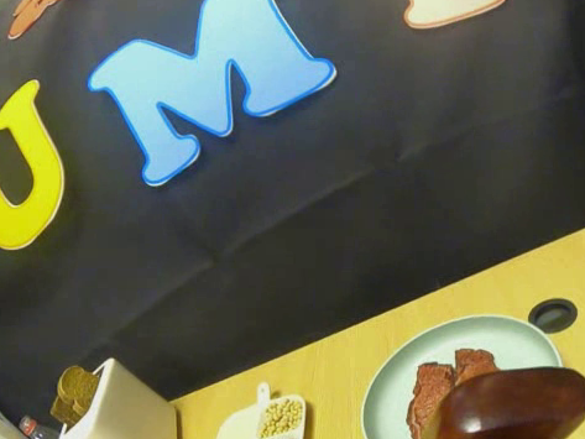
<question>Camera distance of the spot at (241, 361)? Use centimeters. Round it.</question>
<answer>70 cm</answer>
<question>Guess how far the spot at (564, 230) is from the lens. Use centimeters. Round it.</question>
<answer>51 cm</answer>
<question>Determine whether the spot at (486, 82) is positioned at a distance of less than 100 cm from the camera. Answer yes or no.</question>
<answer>yes</answer>
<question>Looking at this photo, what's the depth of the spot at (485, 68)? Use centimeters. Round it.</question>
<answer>49 cm</answer>
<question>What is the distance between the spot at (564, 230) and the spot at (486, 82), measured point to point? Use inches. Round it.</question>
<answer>11 in</answer>
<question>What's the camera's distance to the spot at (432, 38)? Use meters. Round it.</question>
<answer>0.50 m</answer>
